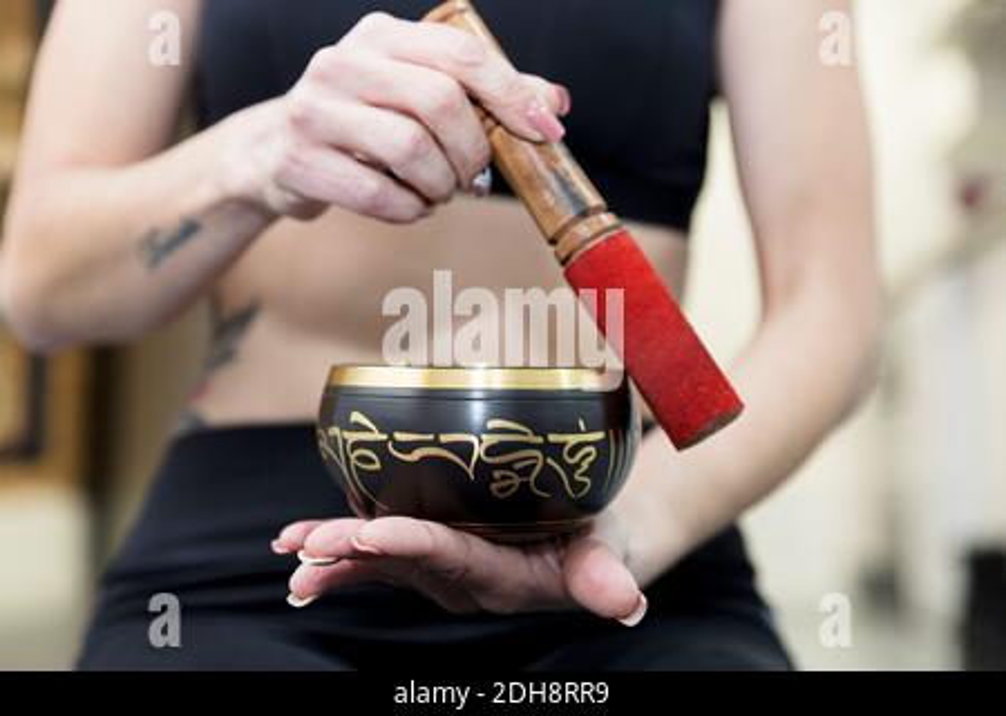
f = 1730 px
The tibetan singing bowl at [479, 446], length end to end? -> 12.5cm
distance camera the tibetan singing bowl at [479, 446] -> 67.7cm
